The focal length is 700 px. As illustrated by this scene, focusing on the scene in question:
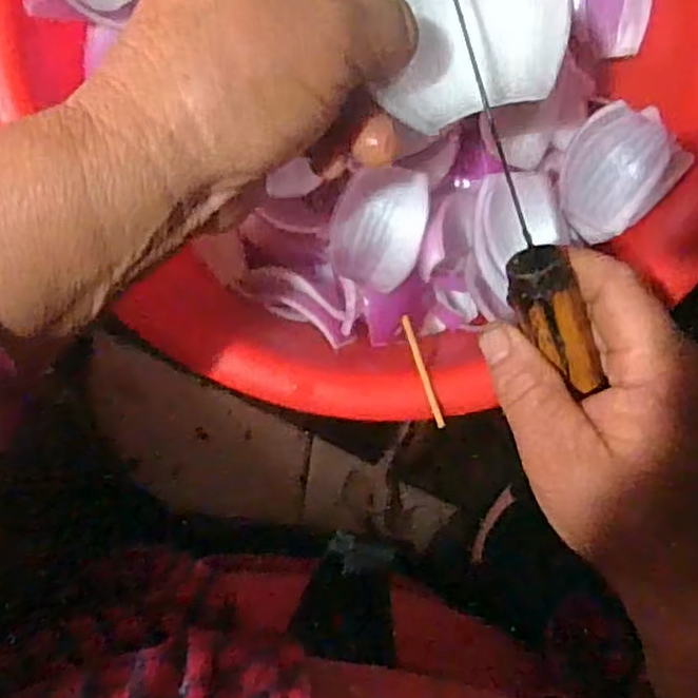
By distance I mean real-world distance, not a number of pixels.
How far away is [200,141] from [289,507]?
53.2 cm

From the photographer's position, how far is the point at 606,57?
39.0cm

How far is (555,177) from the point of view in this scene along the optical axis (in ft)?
1.13

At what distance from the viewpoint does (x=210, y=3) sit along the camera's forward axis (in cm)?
18.8

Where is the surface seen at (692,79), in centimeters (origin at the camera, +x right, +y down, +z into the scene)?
(17.2, -13.5, 35.1)

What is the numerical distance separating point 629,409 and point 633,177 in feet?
0.50

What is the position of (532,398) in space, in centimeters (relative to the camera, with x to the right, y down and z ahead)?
(6.8, 1.8, 25.8)

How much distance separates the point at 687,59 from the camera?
35.5 cm

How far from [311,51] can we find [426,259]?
0.480 ft

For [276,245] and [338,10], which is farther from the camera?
[276,245]

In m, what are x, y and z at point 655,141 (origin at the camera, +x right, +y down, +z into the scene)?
(0.148, -0.100, 0.340)

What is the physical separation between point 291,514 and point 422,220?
0.43m

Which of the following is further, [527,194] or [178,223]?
[527,194]

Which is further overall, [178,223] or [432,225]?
[432,225]

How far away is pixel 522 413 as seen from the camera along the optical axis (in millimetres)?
262

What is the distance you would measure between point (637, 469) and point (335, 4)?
0.583ft

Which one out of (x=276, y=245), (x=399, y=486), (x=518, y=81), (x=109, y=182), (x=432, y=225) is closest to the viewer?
(x=109, y=182)

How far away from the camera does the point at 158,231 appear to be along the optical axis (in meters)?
0.20

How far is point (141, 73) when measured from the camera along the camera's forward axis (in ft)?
0.62

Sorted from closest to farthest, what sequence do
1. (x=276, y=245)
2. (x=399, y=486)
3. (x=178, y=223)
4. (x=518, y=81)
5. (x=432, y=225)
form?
1. (x=178, y=223)
2. (x=518, y=81)
3. (x=432, y=225)
4. (x=276, y=245)
5. (x=399, y=486)

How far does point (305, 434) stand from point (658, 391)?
0.47 metres

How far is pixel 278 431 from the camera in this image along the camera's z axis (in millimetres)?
676

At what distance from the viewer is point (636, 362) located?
248 mm
